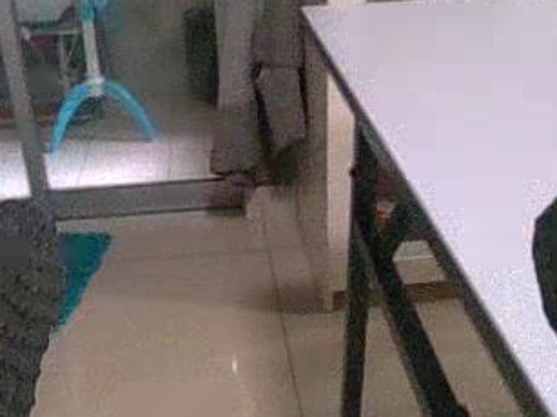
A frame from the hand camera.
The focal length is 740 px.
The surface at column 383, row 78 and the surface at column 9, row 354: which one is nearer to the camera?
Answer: surface at column 9, row 354
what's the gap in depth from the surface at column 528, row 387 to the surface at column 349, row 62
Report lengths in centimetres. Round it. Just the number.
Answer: 34
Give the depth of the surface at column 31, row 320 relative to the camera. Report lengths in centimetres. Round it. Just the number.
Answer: 9
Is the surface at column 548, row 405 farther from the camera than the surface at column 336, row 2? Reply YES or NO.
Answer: NO
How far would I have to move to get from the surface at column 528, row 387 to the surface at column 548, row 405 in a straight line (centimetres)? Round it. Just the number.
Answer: 2
